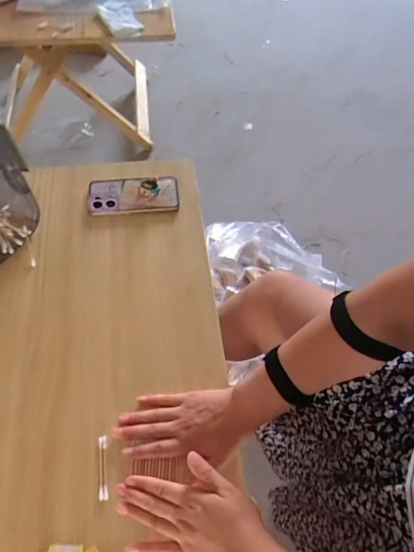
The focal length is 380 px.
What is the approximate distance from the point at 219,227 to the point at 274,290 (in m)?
0.736

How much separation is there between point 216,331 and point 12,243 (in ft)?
1.191

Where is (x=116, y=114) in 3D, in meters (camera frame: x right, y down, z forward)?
(-0.327, -0.584, 1.395)

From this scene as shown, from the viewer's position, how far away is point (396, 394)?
496 millimetres

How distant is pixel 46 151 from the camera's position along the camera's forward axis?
165.2 centimetres

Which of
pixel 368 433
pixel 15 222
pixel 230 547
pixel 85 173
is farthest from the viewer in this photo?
pixel 85 173

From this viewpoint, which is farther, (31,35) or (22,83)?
(22,83)

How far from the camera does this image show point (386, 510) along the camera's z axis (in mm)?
463

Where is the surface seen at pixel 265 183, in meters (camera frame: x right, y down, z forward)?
(0.333, -0.520, 2.172)

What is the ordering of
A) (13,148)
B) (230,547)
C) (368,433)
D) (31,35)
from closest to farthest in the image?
(230,547) < (368,433) < (13,148) < (31,35)

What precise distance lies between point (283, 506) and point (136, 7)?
137.6cm

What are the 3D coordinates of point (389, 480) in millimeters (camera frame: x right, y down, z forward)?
(227, 254, 478)

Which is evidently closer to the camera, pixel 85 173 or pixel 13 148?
pixel 13 148

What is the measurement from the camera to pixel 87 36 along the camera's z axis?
0.983 m

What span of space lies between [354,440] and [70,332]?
44.1cm

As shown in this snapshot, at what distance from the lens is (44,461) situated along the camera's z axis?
51.5cm

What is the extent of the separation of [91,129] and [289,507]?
155.7 centimetres

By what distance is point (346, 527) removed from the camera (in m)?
0.585

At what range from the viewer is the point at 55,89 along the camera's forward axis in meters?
1.496

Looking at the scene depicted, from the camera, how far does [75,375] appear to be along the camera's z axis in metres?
0.575

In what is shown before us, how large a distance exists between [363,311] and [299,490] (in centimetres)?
50.2

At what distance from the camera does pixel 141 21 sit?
103.1 cm

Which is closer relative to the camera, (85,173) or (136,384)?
(136,384)
